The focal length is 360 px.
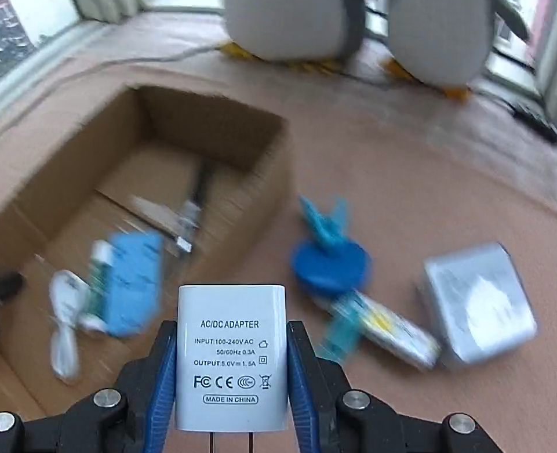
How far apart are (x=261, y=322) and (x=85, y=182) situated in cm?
24.8

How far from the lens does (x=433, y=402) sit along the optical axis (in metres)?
0.185

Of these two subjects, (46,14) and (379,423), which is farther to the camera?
(46,14)

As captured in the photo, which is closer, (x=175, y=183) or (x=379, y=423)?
(x=379, y=423)

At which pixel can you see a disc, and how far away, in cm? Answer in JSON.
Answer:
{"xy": [331, 254], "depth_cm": 22.6}

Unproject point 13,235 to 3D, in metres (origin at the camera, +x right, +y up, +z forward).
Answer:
(-0.212, -0.005, 0.232)

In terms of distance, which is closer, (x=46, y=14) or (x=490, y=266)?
(x=490, y=266)

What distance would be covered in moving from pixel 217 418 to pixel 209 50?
45.1 centimetres

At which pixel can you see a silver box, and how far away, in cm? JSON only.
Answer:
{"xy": [481, 312], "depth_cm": 19.0}

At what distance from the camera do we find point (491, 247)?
0.213m

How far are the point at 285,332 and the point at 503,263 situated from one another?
18.0 centimetres

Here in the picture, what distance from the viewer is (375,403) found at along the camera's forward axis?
7.6cm

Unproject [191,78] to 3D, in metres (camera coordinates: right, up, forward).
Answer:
(-0.098, 0.176, 0.390)

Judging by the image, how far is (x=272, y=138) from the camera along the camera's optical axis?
0.248m

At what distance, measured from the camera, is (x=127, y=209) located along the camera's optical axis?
27.6cm

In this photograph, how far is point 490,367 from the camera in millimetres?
192

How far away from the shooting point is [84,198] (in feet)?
0.933

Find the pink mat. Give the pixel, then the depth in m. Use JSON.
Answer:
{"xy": [509, 416], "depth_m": 0.172}

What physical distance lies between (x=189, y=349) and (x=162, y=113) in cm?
25.0

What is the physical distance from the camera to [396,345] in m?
0.189
